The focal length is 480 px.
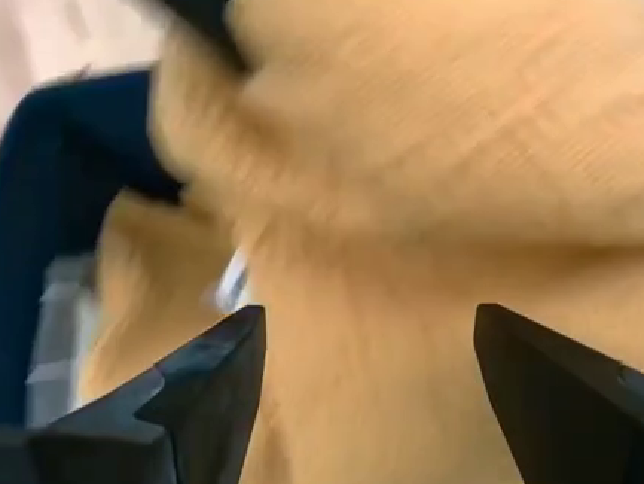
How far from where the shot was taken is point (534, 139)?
0.09 metres

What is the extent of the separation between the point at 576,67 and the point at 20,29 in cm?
41.3

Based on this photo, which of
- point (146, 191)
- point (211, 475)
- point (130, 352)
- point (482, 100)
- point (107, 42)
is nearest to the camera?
point (211, 475)

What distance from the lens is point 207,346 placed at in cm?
8.0

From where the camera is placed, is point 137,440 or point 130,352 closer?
point 137,440

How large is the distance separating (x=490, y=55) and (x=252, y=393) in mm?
76

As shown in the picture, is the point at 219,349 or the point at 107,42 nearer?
the point at 219,349

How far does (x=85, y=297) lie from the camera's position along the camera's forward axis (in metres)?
0.20

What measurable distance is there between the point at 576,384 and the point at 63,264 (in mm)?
205

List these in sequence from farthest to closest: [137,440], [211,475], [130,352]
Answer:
[130,352], [211,475], [137,440]

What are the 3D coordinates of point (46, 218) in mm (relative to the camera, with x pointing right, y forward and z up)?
(-117, 205, 10)

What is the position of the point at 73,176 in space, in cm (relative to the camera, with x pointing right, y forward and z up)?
(-10.8, 21.2, 2.9)

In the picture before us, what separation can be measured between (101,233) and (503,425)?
191mm

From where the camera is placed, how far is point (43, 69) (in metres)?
0.36

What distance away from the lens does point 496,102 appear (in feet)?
0.29

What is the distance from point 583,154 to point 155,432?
0.08m

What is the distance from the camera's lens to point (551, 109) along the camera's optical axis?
88 millimetres

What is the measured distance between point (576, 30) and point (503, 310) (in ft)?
0.18

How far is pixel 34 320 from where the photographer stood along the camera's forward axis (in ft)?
0.66

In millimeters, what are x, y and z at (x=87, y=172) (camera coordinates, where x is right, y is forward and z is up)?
(-104, 215, 31)

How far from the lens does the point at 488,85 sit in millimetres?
89

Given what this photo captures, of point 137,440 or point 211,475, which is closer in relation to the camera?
point 137,440

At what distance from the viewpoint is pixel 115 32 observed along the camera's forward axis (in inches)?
13.91
